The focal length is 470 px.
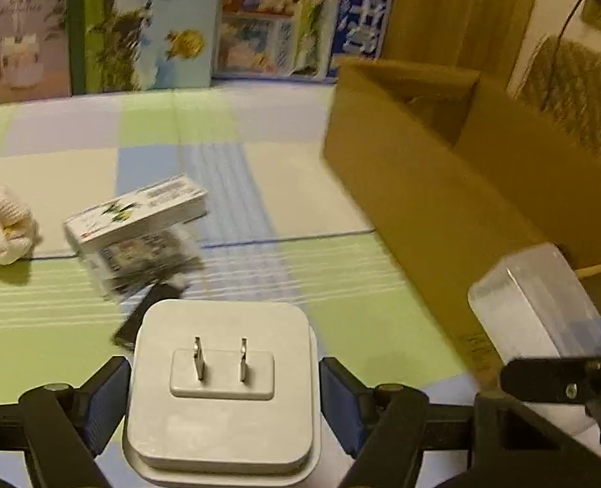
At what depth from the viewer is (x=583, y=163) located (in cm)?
43.1

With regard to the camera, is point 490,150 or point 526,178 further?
point 490,150

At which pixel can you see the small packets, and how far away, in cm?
(144, 238), 36.8 cm

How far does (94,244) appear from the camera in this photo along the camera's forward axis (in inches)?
13.68

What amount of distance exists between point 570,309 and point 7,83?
2.143 ft

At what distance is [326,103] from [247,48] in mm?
146

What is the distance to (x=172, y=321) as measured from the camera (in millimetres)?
142

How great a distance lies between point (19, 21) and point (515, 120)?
626 mm

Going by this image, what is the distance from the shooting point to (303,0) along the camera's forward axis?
2.085 ft

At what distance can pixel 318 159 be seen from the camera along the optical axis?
55.3 cm

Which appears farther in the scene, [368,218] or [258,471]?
[368,218]

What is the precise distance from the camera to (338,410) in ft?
0.397

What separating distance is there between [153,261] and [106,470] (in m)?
0.168

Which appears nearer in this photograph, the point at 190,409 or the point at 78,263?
the point at 190,409

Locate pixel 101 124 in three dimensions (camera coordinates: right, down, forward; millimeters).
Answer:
(-242, -151, 528)

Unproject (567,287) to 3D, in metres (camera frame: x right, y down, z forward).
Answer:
(0.128, 0.020, 0.195)

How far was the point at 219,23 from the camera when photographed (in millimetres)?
621

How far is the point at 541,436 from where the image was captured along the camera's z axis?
7.7 cm

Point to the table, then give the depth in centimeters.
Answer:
[19,331], 29.4 centimeters
